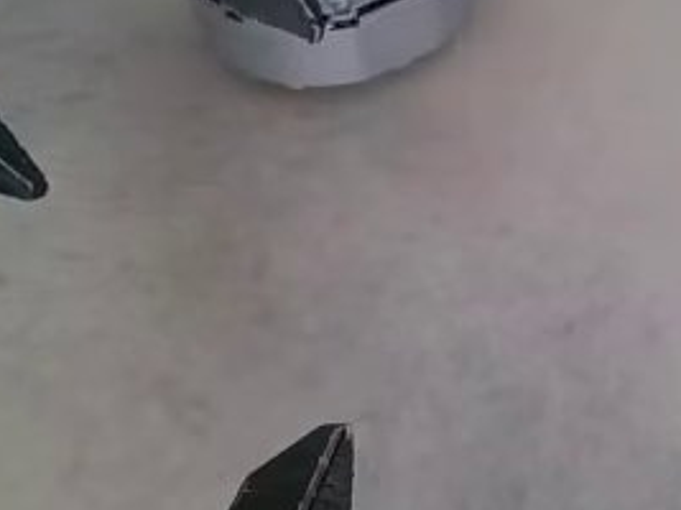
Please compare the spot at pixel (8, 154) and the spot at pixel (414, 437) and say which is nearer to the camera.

the spot at pixel (8, 154)

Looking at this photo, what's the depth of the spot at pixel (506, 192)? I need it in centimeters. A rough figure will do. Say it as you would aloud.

twenty-five centimetres

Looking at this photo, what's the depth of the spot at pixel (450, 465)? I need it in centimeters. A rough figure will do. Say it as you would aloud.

twenty centimetres

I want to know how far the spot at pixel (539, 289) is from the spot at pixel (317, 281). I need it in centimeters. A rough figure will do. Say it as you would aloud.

five centimetres

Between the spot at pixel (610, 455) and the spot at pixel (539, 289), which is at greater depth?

the spot at pixel (539, 289)

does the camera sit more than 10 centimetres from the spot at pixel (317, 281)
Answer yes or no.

yes

